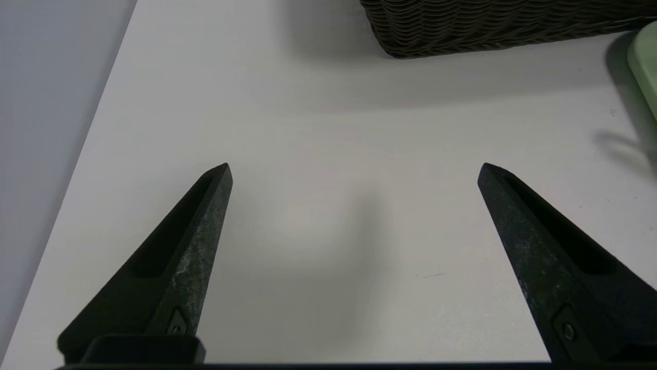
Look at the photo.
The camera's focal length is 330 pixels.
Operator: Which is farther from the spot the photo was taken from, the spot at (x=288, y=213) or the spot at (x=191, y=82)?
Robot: the spot at (x=191, y=82)
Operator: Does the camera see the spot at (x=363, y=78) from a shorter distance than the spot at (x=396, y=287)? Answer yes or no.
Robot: no
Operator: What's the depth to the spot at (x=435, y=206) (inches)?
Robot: roughly 8.4 inches
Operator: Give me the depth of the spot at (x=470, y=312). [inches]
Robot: roughly 7.3 inches
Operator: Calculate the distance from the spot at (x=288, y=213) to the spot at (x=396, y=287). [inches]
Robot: roughly 3.3 inches
